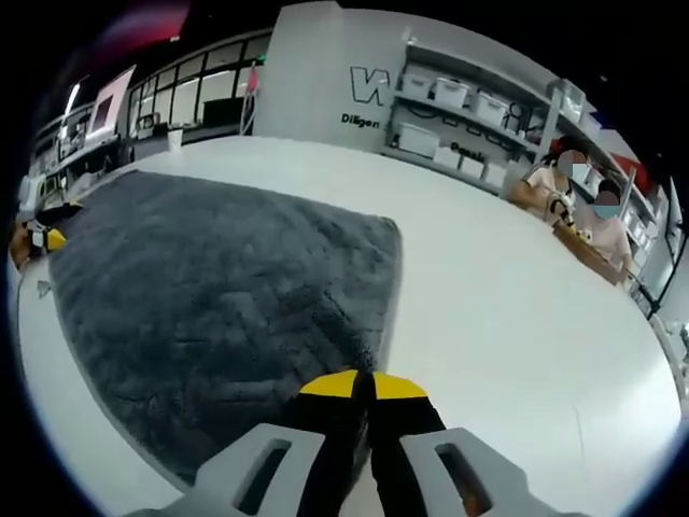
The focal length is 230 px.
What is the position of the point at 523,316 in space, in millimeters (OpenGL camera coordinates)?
(186, -53, -201)

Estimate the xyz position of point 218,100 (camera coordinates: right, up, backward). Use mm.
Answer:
(-2275, 2744, -2436)

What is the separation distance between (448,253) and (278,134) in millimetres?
2969

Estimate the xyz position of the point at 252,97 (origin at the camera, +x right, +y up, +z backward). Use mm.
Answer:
(-1246, 2037, -1933)

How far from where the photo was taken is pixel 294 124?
7.739ft

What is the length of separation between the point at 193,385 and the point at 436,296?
200 millimetres

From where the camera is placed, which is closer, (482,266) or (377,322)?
(377,322)

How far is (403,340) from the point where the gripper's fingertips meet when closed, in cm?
3.1

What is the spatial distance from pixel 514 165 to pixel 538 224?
0.656m

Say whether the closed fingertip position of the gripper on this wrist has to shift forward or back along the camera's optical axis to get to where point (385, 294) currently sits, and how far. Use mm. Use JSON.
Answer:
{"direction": "forward", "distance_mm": 52}

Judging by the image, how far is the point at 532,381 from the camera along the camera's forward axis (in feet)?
0.430

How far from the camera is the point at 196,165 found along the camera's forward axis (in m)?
0.415

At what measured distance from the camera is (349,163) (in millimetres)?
625

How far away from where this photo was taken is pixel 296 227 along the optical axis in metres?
0.237

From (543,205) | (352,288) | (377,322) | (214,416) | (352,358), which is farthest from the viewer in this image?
(543,205)

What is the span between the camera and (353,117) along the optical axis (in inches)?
88.30

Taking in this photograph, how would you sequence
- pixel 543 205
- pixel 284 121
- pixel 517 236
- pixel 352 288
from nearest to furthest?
pixel 352 288, pixel 517 236, pixel 543 205, pixel 284 121

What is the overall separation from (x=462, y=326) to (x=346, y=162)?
593 mm

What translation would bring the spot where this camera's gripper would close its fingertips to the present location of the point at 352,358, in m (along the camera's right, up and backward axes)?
(-0.014, 0.003, 0.001)

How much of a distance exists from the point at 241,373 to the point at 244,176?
1.267 ft

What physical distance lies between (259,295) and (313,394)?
0.295ft

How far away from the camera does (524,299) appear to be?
228mm

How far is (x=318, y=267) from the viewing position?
0.189 meters

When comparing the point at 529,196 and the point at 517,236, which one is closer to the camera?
the point at 517,236

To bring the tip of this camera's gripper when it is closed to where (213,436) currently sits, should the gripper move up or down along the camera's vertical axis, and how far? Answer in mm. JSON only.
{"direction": "down", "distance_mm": 27}

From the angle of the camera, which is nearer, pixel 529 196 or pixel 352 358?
pixel 352 358

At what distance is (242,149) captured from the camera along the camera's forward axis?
61.7 cm
